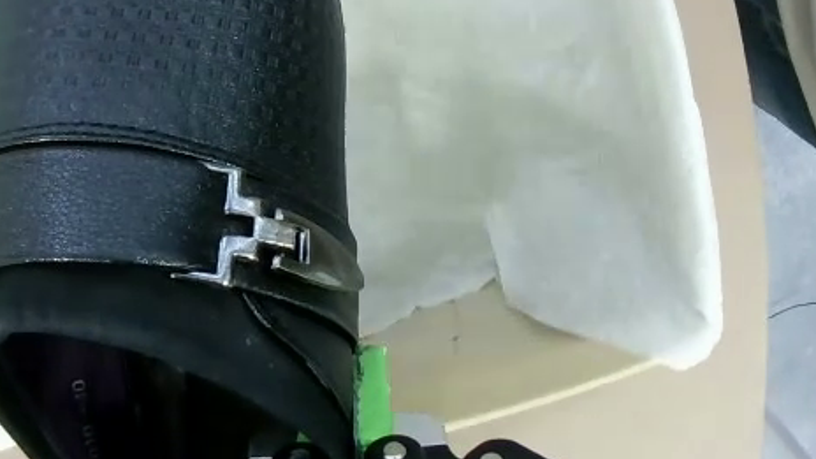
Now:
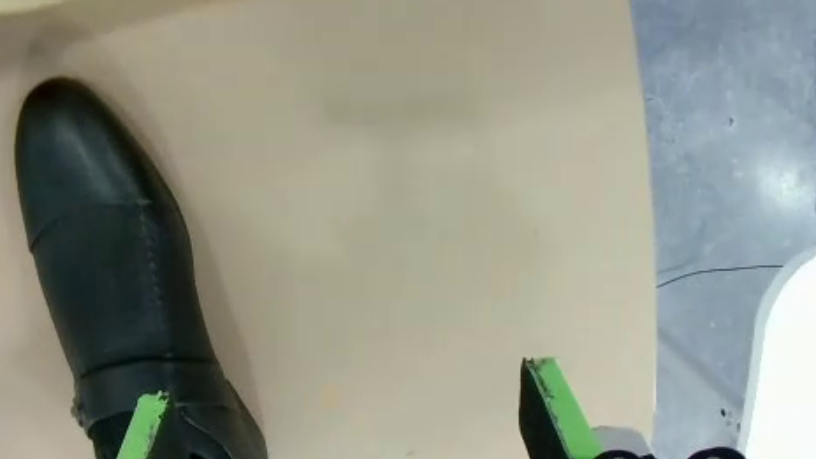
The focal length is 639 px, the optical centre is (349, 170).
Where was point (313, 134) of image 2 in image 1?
hidden
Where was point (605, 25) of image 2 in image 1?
[745, 297]
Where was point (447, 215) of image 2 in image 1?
[604, 451]
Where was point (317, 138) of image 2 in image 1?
[505, 414]
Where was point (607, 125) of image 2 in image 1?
[736, 370]
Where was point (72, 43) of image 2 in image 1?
hidden
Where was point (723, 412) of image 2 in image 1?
out of view
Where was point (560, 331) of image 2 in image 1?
out of view
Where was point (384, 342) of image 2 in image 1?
out of view
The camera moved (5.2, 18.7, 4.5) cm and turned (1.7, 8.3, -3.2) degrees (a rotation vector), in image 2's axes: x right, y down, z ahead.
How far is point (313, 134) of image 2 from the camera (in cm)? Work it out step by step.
In image 1: hidden, so can't triangulate
Estimated depth ~ 33.5 cm
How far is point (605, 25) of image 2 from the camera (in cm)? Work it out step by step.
In image 1: (745, 297)
Lens distortion: too large to triangulate
Estimated depth ~ 33.4 cm
